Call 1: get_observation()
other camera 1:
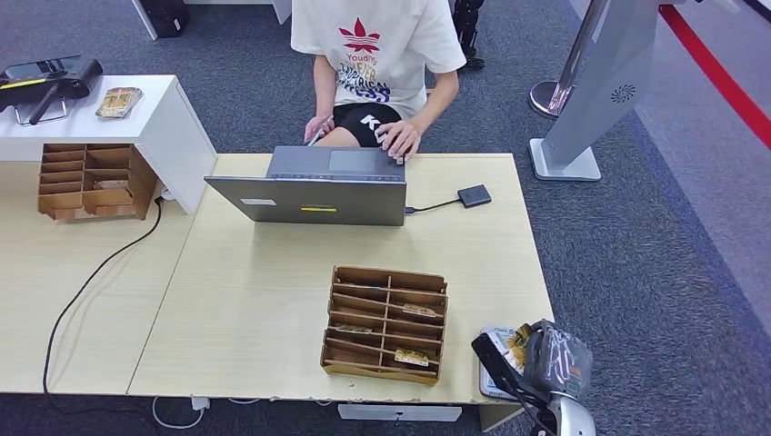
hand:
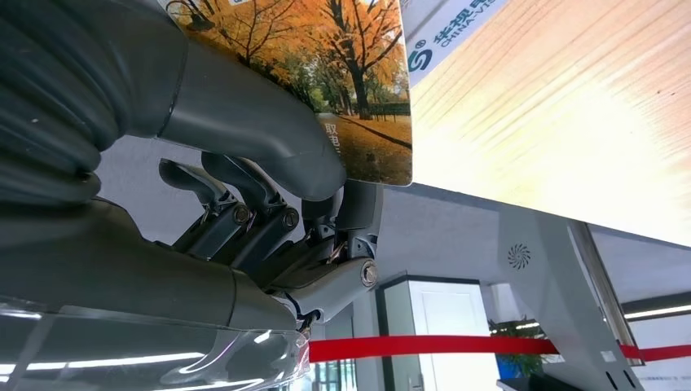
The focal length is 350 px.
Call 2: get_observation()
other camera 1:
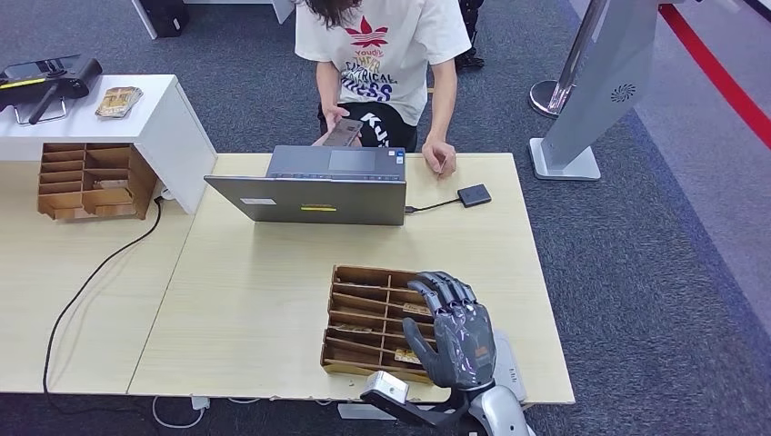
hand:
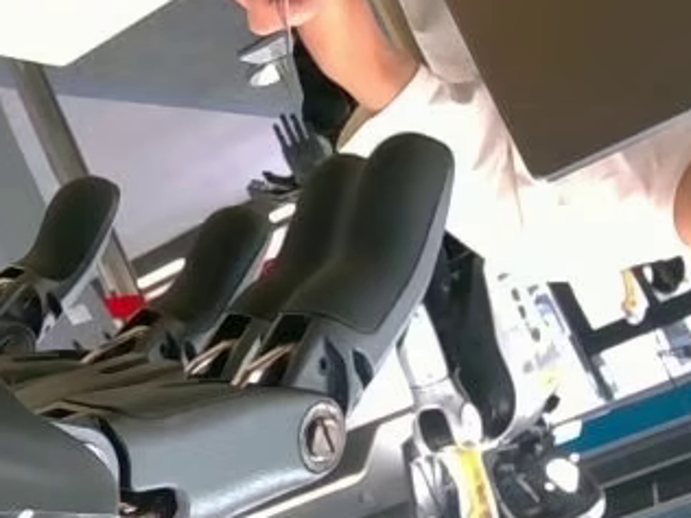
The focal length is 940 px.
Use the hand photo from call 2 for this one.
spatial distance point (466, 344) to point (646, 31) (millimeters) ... 1869
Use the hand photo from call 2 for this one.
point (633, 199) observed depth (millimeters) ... 930
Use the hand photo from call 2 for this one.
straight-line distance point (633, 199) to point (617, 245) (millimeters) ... 58
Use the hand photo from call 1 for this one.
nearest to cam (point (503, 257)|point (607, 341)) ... point (607, 341)
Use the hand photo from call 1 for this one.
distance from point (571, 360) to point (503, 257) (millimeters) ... 408
